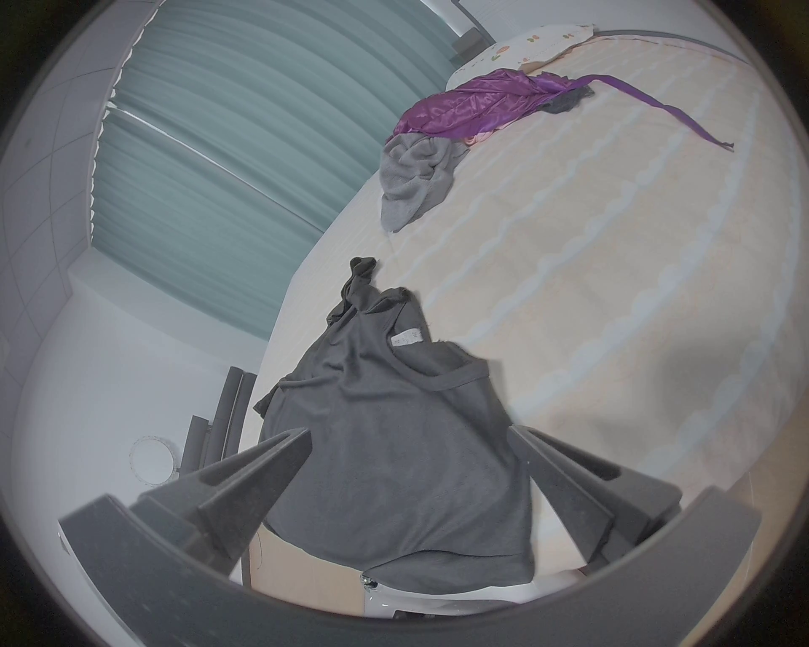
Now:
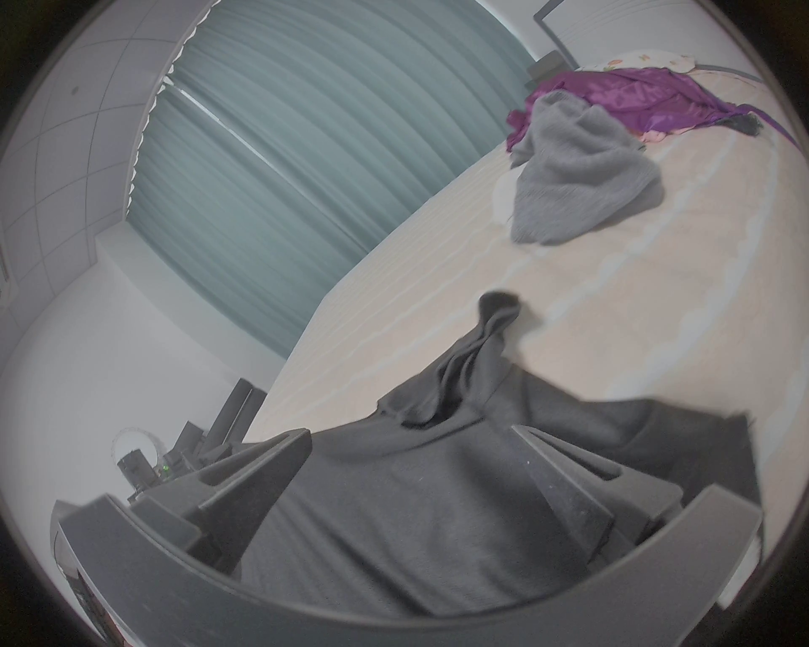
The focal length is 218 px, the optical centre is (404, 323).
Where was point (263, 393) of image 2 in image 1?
[253, 376]
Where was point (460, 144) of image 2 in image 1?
[391, 125]
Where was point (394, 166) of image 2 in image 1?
[334, 153]
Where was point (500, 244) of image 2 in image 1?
[380, 232]
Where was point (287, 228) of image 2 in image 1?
[248, 222]
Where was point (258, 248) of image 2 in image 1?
[224, 245]
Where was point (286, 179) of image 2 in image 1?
[240, 179]
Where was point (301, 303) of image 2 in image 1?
[272, 287]
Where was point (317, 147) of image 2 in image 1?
[263, 146]
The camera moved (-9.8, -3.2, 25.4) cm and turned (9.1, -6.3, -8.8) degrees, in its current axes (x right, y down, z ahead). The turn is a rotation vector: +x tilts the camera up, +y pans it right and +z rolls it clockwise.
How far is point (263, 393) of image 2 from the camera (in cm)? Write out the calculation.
Same point in image 1: (253, 376)
Lens distortion: too large to triangulate
Depth by eye ≈ 194.3 cm
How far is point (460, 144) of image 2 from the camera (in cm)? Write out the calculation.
Same point in image 1: (391, 125)
Lens distortion: too large to triangulate
Depth by eye ≈ 104.3 cm
